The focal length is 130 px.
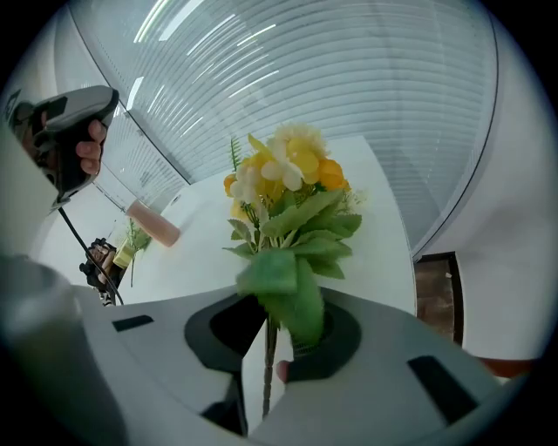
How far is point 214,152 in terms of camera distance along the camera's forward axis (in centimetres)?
39.6

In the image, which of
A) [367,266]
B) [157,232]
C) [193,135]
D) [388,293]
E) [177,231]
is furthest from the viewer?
[193,135]

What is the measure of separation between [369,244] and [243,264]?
6.02 inches

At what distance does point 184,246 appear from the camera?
24.9cm

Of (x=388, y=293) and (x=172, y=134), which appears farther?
(x=172, y=134)

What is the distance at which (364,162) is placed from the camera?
19.3cm

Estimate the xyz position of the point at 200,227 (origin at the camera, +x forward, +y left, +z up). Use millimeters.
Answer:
(268, 169, -19)

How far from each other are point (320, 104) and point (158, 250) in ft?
1.818

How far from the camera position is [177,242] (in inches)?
10.82

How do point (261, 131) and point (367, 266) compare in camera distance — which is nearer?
point (367, 266)

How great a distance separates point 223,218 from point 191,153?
14.27 inches

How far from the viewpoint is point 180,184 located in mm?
583

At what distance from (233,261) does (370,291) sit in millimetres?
168

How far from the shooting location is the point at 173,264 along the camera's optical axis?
0.230m

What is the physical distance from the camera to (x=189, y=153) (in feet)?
1.363

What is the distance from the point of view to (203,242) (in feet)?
0.758

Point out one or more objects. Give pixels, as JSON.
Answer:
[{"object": "vase", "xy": [153, 225]}]

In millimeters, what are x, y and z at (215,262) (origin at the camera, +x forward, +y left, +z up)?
(188, 94, -67)
